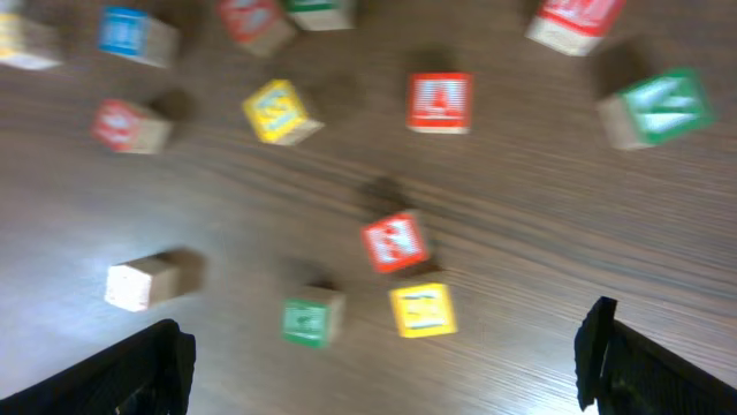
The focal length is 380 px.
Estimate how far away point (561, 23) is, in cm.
19.3
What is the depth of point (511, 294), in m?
0.240
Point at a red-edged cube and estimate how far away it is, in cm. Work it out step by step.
Pixel: (395, 241)
Edge pixels: (368, 251), (423, 233)
Size in the image = √((423 - 368)² + (251 - 233)²) = 58 px
True size ≈ 3.5 cm
Distance from the camera = focal length × true size / size in the image = 380 × 3.5 / 58 = 22.9 cm
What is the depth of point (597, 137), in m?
0.220
